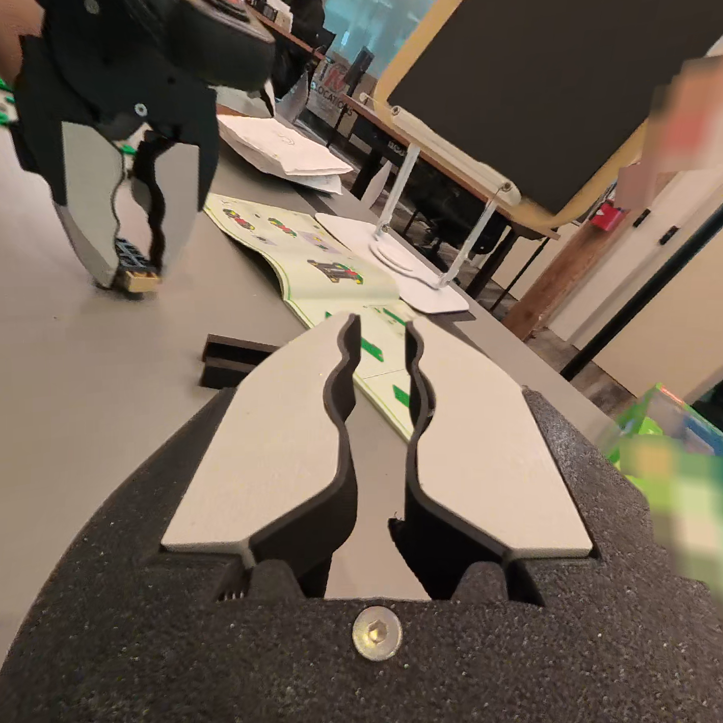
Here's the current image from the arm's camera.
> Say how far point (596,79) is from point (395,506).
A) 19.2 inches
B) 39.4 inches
A)
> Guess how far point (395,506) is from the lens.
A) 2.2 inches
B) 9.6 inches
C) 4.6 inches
B)
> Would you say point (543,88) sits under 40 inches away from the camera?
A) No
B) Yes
B)
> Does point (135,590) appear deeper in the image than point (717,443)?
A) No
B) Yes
A)
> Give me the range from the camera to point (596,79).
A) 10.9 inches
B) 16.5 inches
B)
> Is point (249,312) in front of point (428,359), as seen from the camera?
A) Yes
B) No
B)
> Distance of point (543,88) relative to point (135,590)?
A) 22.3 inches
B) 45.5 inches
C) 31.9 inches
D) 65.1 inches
A)
